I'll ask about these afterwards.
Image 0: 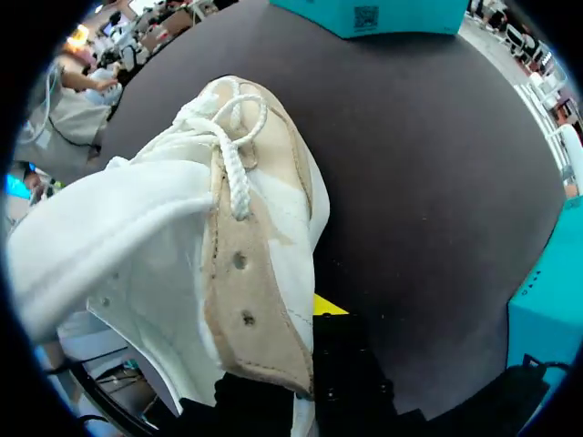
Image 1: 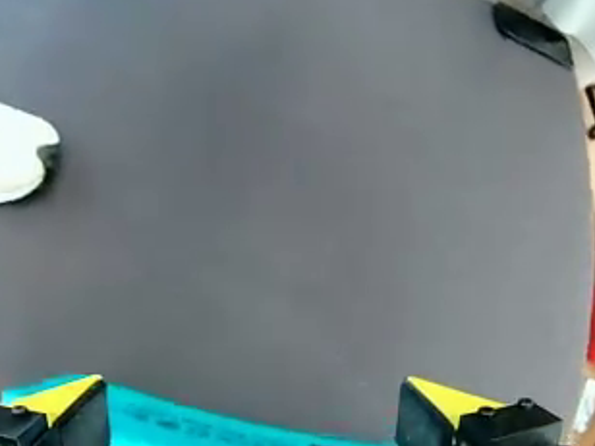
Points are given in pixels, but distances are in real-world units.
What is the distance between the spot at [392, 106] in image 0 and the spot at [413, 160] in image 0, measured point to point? About 66 mm.
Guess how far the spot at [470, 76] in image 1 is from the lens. About 498 mm.
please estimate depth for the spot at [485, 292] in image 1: About 424 mm.
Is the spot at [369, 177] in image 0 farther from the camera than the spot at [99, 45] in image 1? No.
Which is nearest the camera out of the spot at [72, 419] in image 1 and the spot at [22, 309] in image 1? The spot at [72, 419] in image 1.
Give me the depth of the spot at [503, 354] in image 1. About 410 mm.
